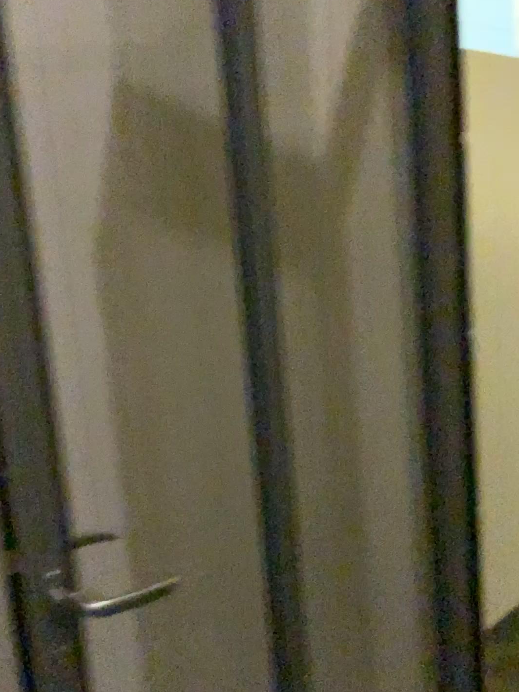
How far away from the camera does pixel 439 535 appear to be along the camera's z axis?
1.48 m

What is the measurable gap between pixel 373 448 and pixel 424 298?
362 millimetres

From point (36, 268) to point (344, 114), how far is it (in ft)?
2.17

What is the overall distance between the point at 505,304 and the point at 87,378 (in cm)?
158

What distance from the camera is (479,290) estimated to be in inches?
99.8

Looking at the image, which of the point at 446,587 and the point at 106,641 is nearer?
the point at 446,587

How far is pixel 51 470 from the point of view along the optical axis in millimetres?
1035

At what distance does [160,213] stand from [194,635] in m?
0.78

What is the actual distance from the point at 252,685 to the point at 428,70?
123 centimetres

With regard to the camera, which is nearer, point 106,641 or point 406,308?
point 406,308

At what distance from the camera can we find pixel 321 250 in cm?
162

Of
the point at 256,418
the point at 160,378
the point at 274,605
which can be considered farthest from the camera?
the point at 160,378

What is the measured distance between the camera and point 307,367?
164 cm

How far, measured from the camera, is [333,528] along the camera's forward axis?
1709mm

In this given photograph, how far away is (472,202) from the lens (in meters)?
2.49

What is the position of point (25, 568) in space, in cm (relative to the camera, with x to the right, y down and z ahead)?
(-31, 30, 104)

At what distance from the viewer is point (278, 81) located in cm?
154

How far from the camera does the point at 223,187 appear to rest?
146 centimetres

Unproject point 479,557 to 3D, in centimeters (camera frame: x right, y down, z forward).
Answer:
(73, 70, 264)

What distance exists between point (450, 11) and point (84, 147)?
0.72 meters

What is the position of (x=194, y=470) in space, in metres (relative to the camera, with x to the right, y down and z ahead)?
(-0.12, 0.23, 1.45)

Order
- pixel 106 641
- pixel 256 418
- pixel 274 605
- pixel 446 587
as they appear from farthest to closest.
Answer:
pixel 106 641 > pixel 446 587 > pixel 274 605 > pixel 256 418

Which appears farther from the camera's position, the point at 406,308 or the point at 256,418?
the point at 406,308
